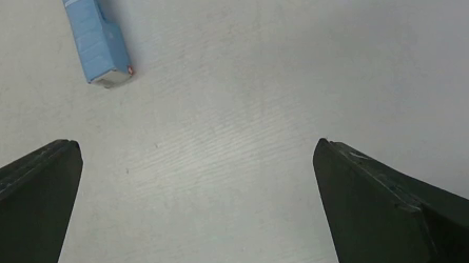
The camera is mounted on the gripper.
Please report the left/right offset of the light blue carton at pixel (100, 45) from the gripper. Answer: left: 89 mm
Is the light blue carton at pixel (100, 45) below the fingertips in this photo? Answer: no
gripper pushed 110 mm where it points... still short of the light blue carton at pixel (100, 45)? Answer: yes
